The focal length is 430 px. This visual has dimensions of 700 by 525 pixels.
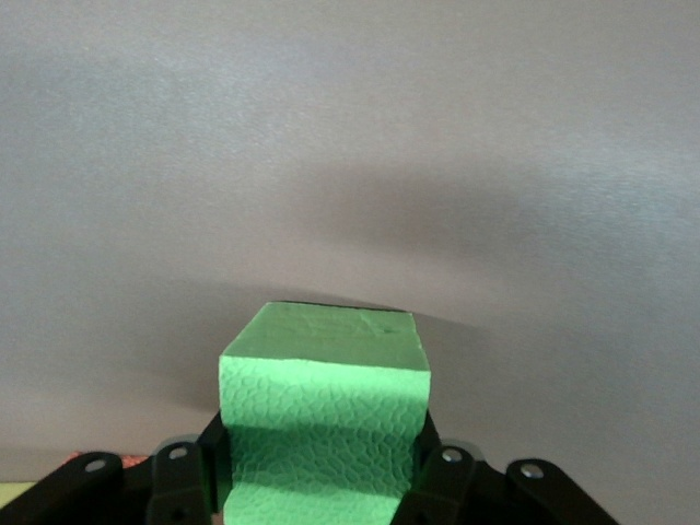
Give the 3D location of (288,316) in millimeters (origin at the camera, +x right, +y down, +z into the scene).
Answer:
(-24, 19, 159)

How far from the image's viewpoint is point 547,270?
17.0cm

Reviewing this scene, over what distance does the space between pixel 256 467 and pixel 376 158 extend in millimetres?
115

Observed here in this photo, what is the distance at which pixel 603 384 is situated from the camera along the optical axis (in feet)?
0.593

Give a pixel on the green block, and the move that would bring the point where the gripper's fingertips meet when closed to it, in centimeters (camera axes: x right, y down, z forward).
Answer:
(325,424), offset (0.2, -1.6, -4.0)

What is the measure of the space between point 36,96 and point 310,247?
0.122 m

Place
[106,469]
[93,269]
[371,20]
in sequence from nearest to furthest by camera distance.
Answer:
[106,469]
[371,20]
[93,269]

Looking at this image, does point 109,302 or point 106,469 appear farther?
point 109,302

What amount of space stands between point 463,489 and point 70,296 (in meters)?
0.177

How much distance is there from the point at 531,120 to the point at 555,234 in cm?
4.5

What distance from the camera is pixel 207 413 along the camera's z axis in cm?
19.6

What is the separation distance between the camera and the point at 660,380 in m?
0.179

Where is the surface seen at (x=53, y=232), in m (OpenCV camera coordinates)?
(-0.127, -0.015, 0.178)

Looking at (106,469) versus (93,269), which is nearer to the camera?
(106,469)

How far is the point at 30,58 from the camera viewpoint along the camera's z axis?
0.161m

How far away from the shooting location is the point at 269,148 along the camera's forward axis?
164 millimetres

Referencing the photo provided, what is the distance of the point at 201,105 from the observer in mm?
162

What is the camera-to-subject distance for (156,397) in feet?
0.639
